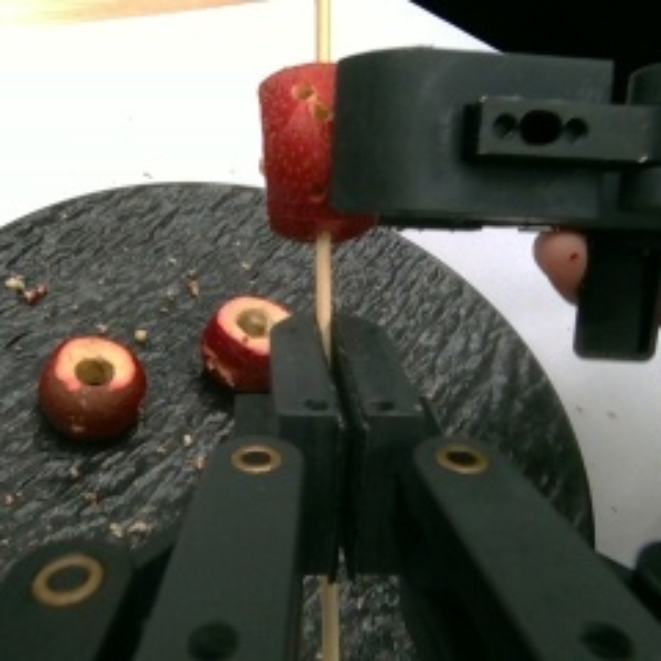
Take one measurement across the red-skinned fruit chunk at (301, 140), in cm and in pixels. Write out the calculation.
True size ≈ 2.4 cm
Endpoints: (282, 69), (325, 229)
Size in the image = √((325 − 282)² + (229 − 69)²) = 166 px
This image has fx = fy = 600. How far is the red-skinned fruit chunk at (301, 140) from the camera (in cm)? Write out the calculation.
Depth = focal length × true size ÷ size in the image = 600 × 2.4 ÷ 166 = 8.7 cm
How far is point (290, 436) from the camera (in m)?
0.077
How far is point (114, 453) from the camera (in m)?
0.170
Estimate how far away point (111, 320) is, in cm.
20.1
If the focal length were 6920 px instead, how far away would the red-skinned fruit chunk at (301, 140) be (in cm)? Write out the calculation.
Depth = focal length × true size ÷ size in the image = 6920 × 2.4 ÷ 166 = 100.0 cm
